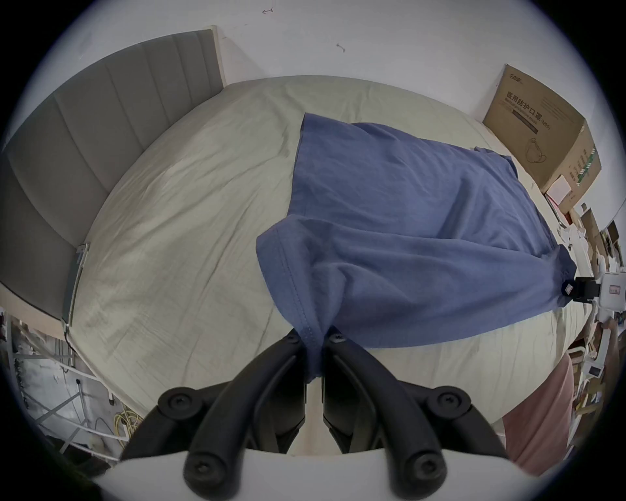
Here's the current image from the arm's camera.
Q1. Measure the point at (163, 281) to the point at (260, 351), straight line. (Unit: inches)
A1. Around 5.2 in, point to point.

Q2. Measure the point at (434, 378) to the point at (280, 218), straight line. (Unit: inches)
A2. Around 8.8 in, point to point.

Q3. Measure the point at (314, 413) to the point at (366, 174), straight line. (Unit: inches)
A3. Around 10.8 in, point to point.

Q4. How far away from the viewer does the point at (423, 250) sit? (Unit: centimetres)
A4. 18.1 cm, roughly.

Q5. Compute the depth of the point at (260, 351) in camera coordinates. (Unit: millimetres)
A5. It's 134 mm away.

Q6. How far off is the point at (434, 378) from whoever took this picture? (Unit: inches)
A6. 4.7 in, roughly.

